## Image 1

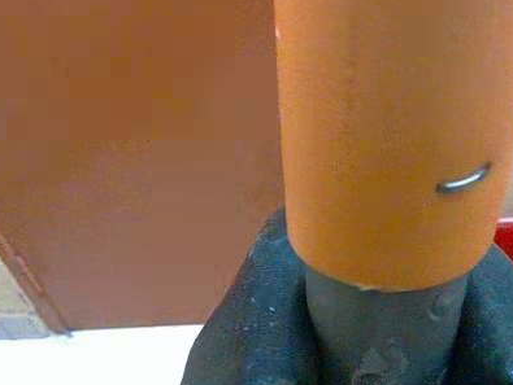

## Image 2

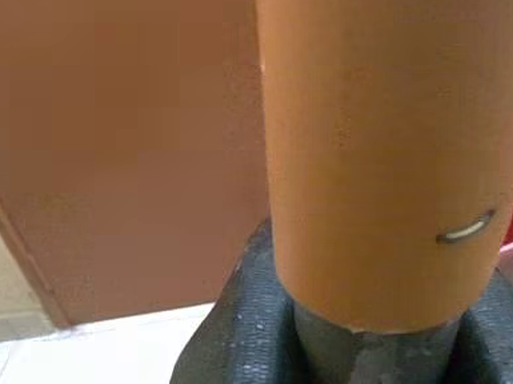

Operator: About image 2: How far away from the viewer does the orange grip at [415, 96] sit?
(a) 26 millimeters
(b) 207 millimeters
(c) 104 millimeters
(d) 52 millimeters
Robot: d
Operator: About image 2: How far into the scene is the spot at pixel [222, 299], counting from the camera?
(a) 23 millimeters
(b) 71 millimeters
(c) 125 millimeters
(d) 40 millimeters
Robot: b
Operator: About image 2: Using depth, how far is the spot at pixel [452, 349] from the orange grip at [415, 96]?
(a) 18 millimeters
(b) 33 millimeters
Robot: b
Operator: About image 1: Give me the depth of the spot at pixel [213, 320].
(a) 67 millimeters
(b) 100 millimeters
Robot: a
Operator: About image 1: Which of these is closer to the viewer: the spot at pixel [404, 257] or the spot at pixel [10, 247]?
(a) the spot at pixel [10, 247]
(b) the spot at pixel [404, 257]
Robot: b
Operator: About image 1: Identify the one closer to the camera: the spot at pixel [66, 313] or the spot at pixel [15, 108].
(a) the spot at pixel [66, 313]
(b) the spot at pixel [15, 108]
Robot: b
